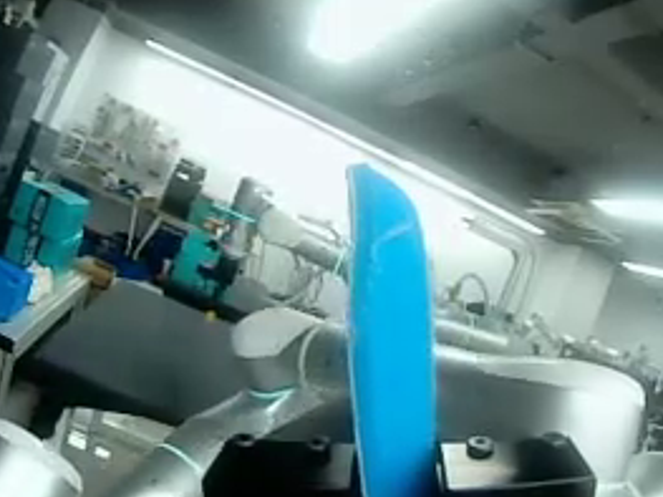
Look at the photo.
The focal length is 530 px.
- In the actual world, point (54,409) is how far from point (558,87)?
(1) 12ft
(2) 8ft
(3) 18ft
(4) 27ft
- 1
- Which object lies further away from the lens, point (558,87) or point (296,71)?
(1) point (296,71)
(2) point (558,87)
- 1
- dist point (56,145) to point (296,71)?
(1) 11ft
(2) 20ft
(3) 65ft
(4) 36ft
- 1
- Am I right that point (558,150) is closer to the camera than point (460,243), or not?
(1) Yes
(2) No
- 1
- Please give distance of point (460,243) from point (500,291).
(1) 2ft
(2) 1ft
- 1
- Please tell me the depth of point (54,409) as seen from the camera.
(1) 4ft
(2) 7ft
(3) 2ft
(4) 12ft
- 1
- which one closer to camera, point (500,291) or point (56,145)?
(1) point (500,291)
(2) point (56,145)
- 2
